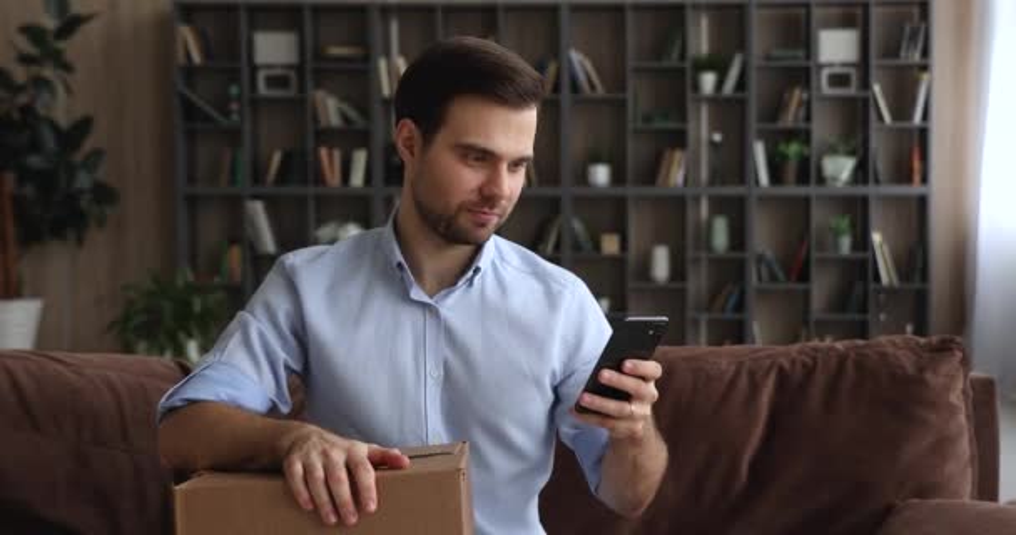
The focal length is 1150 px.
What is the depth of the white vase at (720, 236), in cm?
587.9
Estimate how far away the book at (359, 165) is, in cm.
588.7
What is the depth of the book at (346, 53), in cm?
584.8
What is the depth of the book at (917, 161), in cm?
577.1
